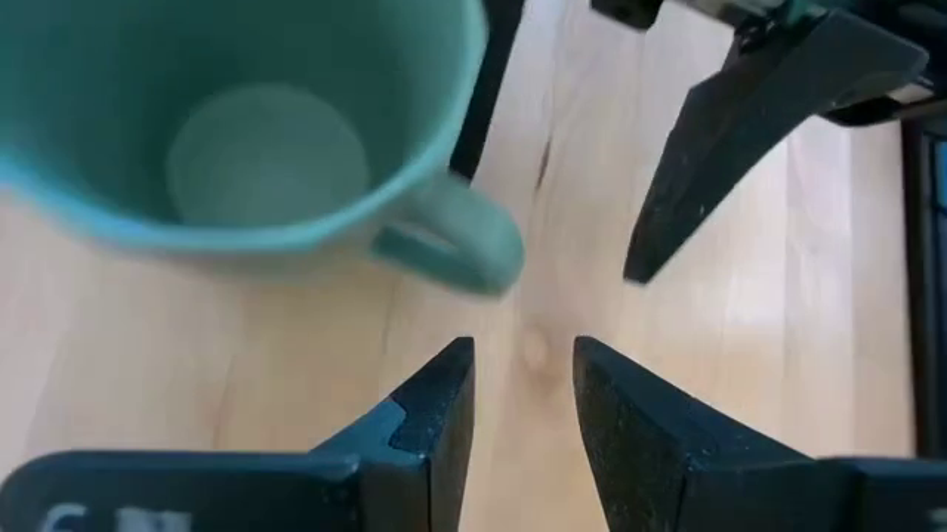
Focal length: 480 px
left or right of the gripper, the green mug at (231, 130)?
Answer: left
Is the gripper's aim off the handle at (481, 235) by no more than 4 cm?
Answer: yep
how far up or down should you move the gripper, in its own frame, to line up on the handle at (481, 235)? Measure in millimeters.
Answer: 26 mm up
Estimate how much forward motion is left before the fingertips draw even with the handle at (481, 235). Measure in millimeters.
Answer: approx. 8 mm
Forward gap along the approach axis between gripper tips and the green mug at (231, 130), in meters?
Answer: approx. 0.075 m
